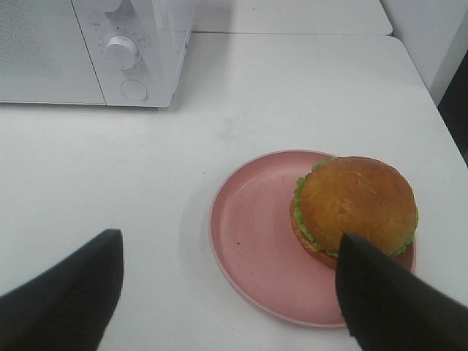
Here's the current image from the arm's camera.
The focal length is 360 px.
Q1. Report the point-to-point distance between the pink plate near (262, 259) and the burger near (358, 195).
a. 125 millimetres b. 253 millimetres
A1. a

Q2. What's the minimum gripper opening that fits around the round button near (134, 89)?
a. 35 millimetres b. 79 millimetres c. 52 millimetres d. 120 millimetres
A2. a

Q3. How far off is the pink plate near (262, 259) from whoever took this picture?
a. 217 millimetres b. 384 millimetres
A3. b

